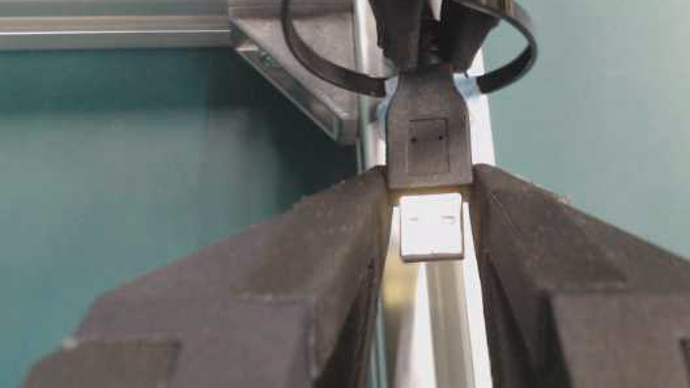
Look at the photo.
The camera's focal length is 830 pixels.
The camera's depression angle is 74°.
